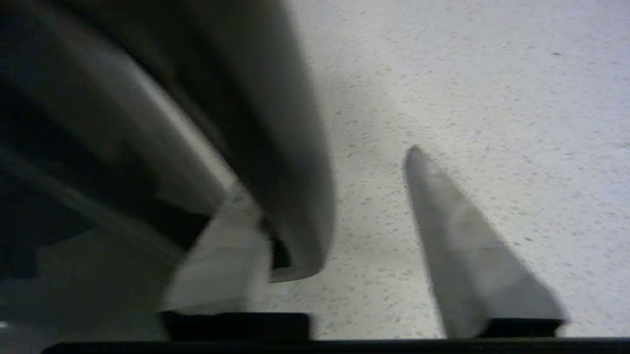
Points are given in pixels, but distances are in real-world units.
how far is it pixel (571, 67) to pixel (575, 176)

Approximately 103mm.

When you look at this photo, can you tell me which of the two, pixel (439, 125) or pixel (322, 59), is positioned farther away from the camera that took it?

The farther one is pixel (322, 59).

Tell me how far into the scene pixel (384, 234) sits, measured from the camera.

Roughly 192mm from the viewpoint.

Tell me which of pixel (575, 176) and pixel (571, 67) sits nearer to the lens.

That's pixel (575, 176).

